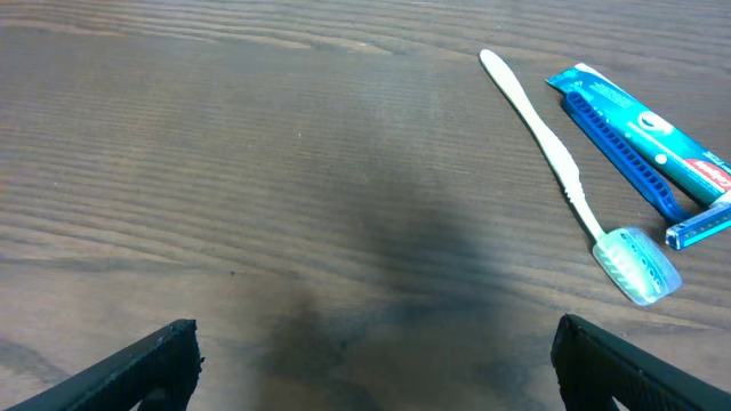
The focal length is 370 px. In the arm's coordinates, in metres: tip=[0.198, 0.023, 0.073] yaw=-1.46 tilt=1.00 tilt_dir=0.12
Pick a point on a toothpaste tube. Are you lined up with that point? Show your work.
Toothpaste tube: at (693, 167)
Where the gripper would land if lowered straight down: (366, 376)
Error right in the picture ≈ 0.178 m
Error up in the picture ≈ 0.103 m
Picture right, in the arm's axes = (cos(yaw), sin(yaw)) = (cos(-1.46), sin(-1.46)) = (0.111, -0.994)
Picture up, in the arm's axes = (-sin(yaw), cos(yaw)) = (0.994, 0.111)
Move = error right × picture right + error up × picture up = 0.178 × (0.111, -0.994) + 0.103 × (0.994, 0.111) = (0.122, -0.165) m
Target = tip + move = (0.198, 0.023) + (0.122, -0.165) = (0.320, -0.142) m
Distance to move = √(0.122² + (-0.165)²) = 0.205 m
Lined up (within 0.02 m)? 0.205 ≥ 0.02, so no
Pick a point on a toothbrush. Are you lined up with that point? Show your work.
Toothbrush: at (635, 264)
Where the gripper would land if lowered straight down: (366, 376)
Error right in the picture ≈ 0.130 m
Error up in the picture ≈ 0.049 m
Picture right, in the arm's axes = (cos(yaw), sin(yaw)) = (cos(-1.46), sin(-1.46)) = (0.111, -0.994)
Picture up, in the arm's axes = (-sin(yaw), cos(yaw)) = (0.994, 0.111)
Move = error right × picture right + error up × picture up = 0.130 × (0.111, -0.994) + 0.049 × (0.994, 0.111) = (0.063, -0.124) m
Target = tip + move = (0.198, 0.023) + (0.063, -0.124) = (0.261, -0.101) m
Distance to move = √(0.063² + (-0.124)²) = 0.139 m
Lined up (within 0.02 m)? 0.139 ≥ 0.02, so no
